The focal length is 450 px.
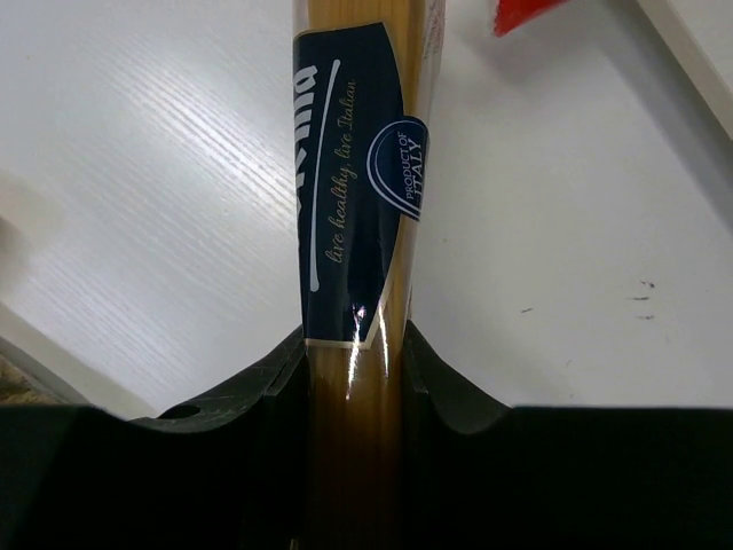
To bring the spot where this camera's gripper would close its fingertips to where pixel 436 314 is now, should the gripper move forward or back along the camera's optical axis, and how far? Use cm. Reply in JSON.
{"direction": "forward", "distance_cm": 14.8}

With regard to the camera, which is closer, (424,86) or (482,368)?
(424,86)

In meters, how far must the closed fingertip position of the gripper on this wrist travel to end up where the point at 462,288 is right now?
0.161

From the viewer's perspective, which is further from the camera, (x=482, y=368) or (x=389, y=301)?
(x=482, y=368)

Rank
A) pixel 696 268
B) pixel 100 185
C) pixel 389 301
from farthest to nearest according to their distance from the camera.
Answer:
pixel 696 268 > pixel 100 185 > pixel 389 301

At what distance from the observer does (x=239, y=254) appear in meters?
0.289

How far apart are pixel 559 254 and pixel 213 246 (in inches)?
8.95

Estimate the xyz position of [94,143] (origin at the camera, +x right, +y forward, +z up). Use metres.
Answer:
(-0.179, 0.281, 0.081)

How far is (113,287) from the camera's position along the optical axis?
28.5 centimetres

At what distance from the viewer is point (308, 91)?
134 millimetres

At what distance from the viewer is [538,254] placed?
0.983 feet

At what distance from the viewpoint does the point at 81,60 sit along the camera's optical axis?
0.916ft

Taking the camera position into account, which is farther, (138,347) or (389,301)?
(138,347)

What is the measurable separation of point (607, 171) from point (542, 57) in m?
0.087

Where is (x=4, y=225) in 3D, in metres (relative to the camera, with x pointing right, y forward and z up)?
(-0.235, 0.280, 0.029)

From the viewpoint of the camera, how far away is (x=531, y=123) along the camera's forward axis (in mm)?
296

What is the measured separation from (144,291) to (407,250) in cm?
22.4

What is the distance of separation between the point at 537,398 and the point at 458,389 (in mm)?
242

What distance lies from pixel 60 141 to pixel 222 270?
13.0 cm

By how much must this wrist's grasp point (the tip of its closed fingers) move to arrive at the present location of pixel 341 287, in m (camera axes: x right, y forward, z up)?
(-0.004, -0.027, 0.015)

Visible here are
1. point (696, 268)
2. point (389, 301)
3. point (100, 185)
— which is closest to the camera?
point (389, 301)

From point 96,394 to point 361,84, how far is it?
0.889 ft

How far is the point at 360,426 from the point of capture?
0.380 ft

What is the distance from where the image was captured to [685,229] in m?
0.305

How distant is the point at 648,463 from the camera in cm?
3.1

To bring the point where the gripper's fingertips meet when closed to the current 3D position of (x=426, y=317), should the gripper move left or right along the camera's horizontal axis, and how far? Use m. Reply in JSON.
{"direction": "right", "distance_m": 0.039}

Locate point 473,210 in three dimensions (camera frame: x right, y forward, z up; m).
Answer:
(0.064, 0.296, 0.040)
